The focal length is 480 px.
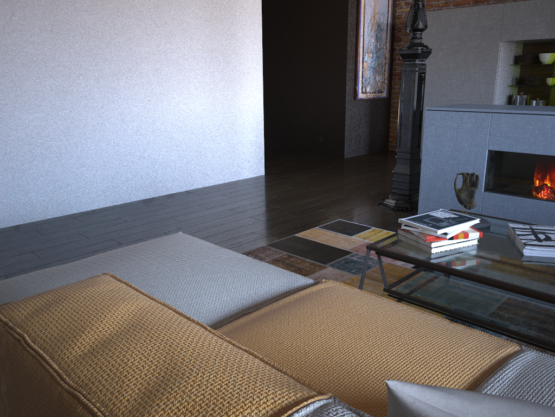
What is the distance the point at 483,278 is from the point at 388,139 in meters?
5.86

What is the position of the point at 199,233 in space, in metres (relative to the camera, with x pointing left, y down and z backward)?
(0.55, 0.16, -3.42)

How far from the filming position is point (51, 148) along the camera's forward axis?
375 centimetres

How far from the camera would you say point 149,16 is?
4138 mm

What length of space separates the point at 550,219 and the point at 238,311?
2.48m

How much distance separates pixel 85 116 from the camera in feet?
12.8

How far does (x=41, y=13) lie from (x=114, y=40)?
583mm

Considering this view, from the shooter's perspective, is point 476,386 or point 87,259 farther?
point 87,259

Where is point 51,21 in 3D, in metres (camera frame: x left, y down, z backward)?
(1.68, -1.41, -3.59)

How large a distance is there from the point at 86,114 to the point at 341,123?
352 centimetres

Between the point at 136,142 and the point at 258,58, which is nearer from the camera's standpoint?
the point at 136,142

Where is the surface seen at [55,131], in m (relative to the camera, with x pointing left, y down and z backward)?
(1.73, -0.62, -3.75)

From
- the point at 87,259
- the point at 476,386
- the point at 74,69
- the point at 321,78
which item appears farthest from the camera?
the point at 321,78

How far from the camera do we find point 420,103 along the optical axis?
3868mm

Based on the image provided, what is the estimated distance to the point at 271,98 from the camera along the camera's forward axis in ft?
23.8

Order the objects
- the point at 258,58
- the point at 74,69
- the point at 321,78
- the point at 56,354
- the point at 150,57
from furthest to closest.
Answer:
the point at 321,78
the point at 258,58
the point at 150,57
the point at 74,69
the point at 56,354

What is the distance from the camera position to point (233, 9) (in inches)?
187

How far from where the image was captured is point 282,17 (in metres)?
6.79

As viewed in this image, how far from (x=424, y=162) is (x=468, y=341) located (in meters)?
2.56

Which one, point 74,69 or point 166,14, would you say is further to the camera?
point 166,14

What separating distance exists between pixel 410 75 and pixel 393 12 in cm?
345

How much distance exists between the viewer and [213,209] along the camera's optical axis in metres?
4.03

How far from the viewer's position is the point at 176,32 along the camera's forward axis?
14.3 ft
